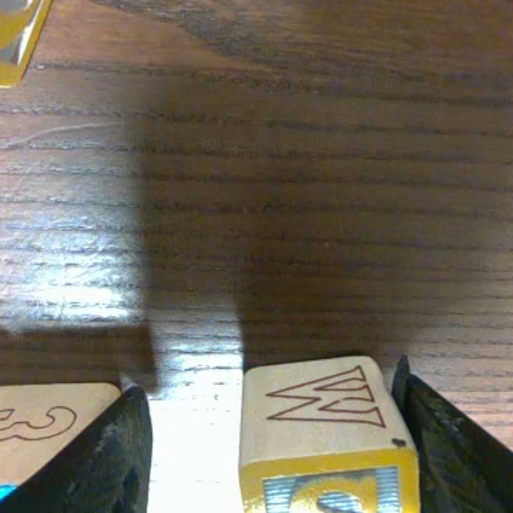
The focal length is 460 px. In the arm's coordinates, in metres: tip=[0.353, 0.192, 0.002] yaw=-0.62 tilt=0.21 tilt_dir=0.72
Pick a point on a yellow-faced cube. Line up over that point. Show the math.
Yellow-faced cube: at (325, 426)
Where the gripper would land: (261, 424)
Offset right in the image: about 0.011 m
Offset up in the image: about 0.008 m
Image right, in the arm's axes = (cos(yaw), sin(yaw)) = (cos(-0.62), sin(-0.62)) = (0.814, -0.581)
Image up, in the arm's axes = (-sin(yaw), cos(yaw)) = (0.581, 0.814)
Move = offset right * image right + offset up * image up = 0.011 * (0.814, -0.581) + 0.008 * (0.581, 0.814) = (0.014, 0.000) m
New position = tip + move = (0.353, 0.192) + (0.014, 0.000) = (0.367, 0.192) m
Distance to move = sqrt(0.014^2 + 0.000^2) = 0.014 m
Already lined up (within 0.02 m)? 0.014 < 0.02, so yes
